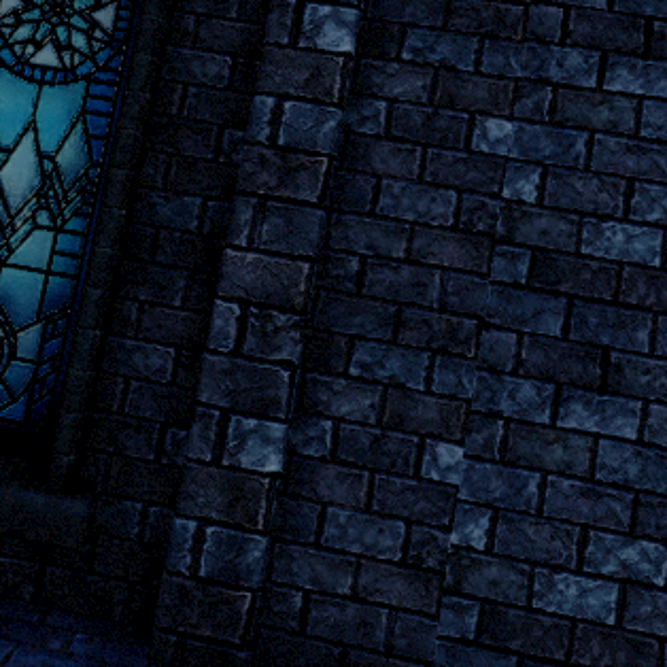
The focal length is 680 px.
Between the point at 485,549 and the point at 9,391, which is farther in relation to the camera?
the point at 9,391

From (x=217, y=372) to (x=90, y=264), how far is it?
3.40 feet

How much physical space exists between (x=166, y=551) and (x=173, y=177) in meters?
1.81

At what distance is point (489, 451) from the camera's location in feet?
10.6

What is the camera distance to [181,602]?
3.15m

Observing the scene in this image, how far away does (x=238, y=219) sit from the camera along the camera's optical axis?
3062 millimetres

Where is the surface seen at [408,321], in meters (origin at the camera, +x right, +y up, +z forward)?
(0.33, 0.08, 3.18)

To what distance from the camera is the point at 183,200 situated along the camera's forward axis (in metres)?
3.32

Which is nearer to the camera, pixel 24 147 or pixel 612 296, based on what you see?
pixel 612 296

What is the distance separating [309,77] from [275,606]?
7.83ft

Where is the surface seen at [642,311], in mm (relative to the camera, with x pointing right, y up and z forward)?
(1368, 129, 3200)

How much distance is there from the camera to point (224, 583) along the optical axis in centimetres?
315

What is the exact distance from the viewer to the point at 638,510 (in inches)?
128

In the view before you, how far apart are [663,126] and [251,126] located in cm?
190

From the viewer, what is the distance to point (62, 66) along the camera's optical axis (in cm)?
349

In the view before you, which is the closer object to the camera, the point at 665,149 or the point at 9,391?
the point at 665,149

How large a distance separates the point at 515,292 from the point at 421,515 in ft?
3.53

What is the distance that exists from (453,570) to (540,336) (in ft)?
3.58

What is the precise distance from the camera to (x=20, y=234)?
139 inches

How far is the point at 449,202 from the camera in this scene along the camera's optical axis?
3150 mm

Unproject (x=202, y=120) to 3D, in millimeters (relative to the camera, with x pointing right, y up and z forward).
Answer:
(-672, 1096, 3297)
